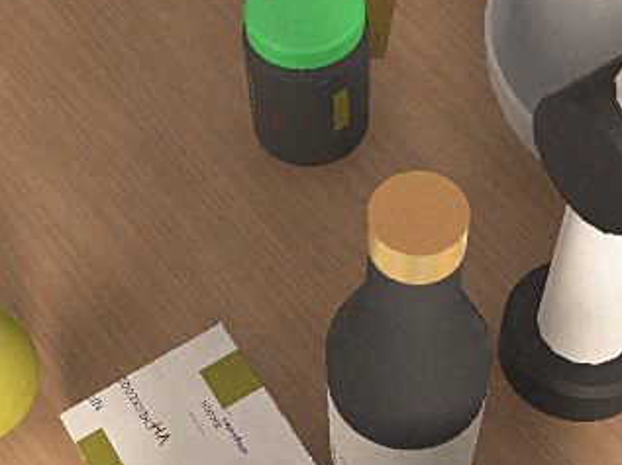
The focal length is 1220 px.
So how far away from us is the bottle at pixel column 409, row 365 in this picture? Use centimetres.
approx. 41.3 centimeters

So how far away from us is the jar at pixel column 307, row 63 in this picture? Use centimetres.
approx. 58.0 centimeters

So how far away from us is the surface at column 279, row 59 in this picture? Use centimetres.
approx. 58.1 centimeters

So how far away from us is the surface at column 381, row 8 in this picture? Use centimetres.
approx. 71.1 centimeters

